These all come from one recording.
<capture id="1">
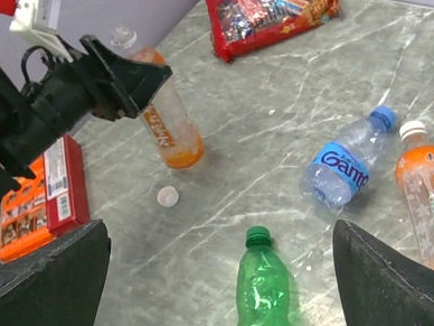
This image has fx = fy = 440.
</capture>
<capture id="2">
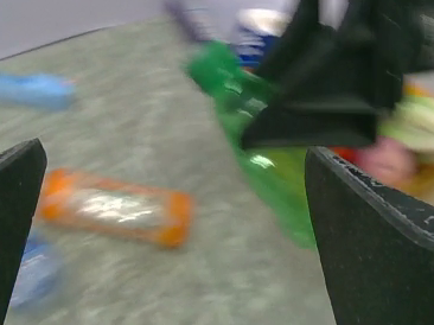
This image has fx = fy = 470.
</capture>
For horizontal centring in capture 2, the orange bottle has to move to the right.
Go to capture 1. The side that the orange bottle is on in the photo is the right.
